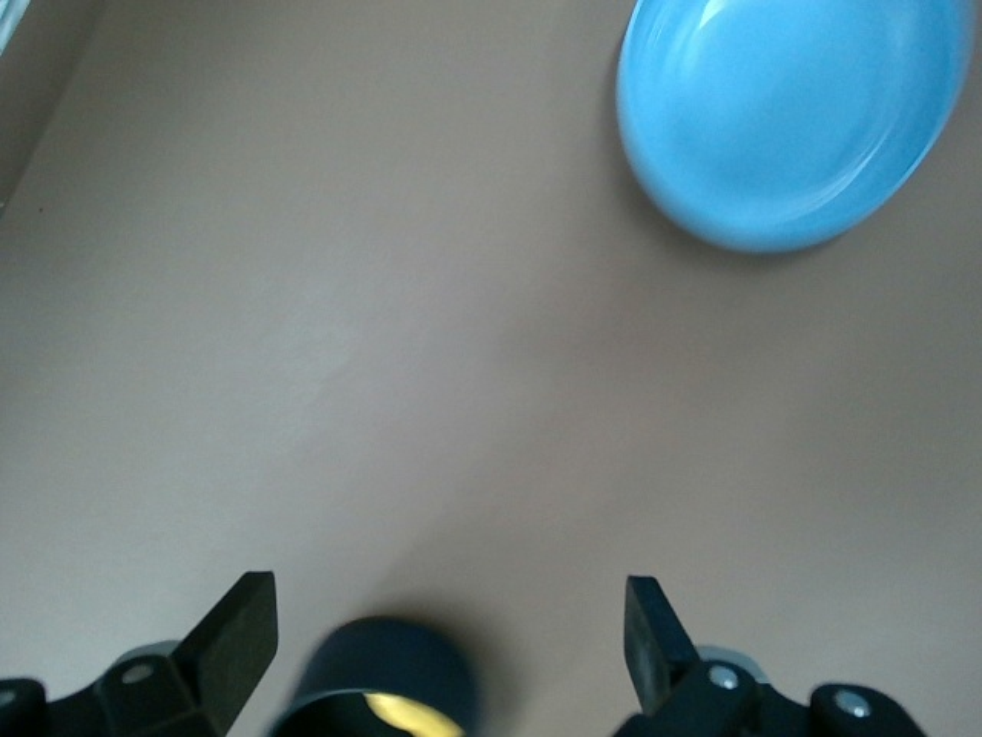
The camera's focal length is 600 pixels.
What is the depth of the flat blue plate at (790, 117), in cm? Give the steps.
True span ≈ 19.5 cm
Edges: (619, 126), (944, 126)
Span in pixels = 944 - 619 = 325 px
Depth = focal length × true span / span in pixels = 600 × 19.5 / 325 = 36.0 cm
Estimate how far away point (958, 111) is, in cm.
37.4
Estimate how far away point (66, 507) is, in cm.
47.8
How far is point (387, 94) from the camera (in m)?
0.390
